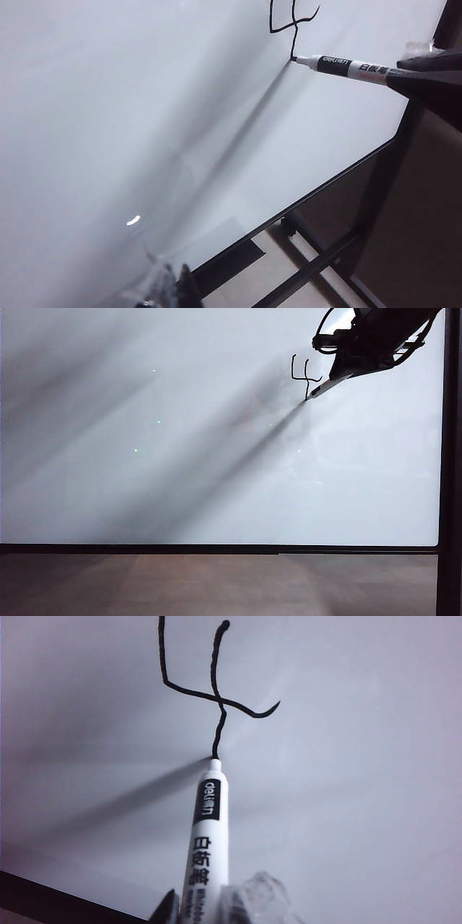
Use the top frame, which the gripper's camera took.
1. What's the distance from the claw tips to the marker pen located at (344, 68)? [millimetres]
261 mm
